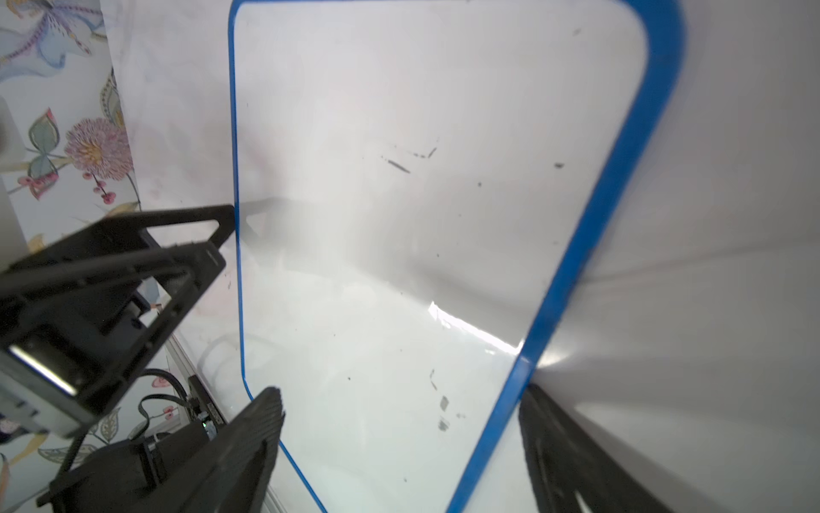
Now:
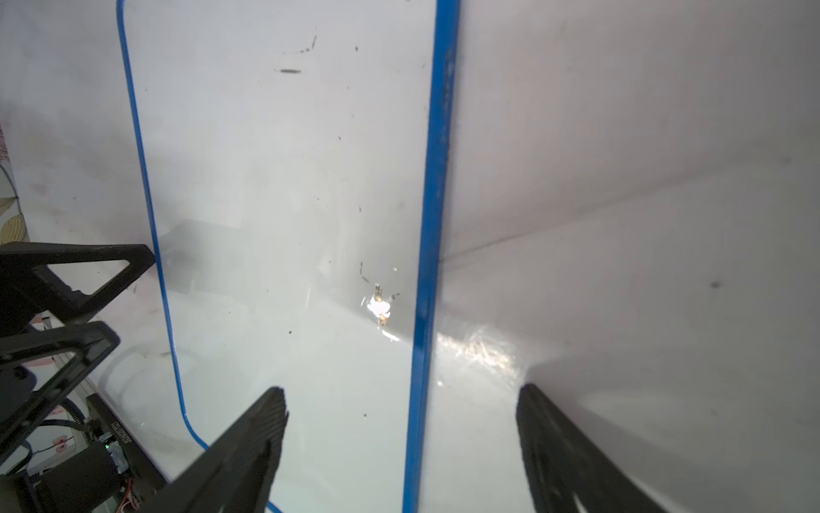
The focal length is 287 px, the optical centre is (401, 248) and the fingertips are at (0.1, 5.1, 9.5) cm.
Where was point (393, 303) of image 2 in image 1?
[500, 307]
